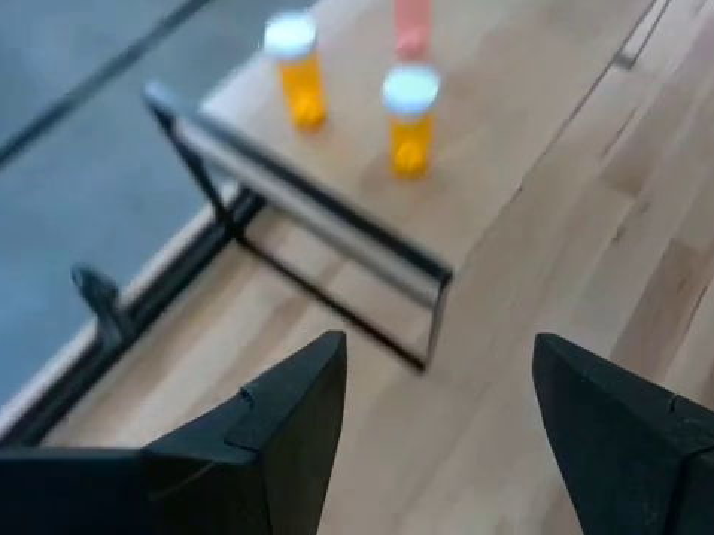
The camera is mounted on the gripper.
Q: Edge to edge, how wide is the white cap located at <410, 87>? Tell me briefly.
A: 1.0 inches or so.
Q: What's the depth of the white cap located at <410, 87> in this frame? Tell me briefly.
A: I'd estimate 9.0 inches.
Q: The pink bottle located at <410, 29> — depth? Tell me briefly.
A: Estimated at 12.0 inches.
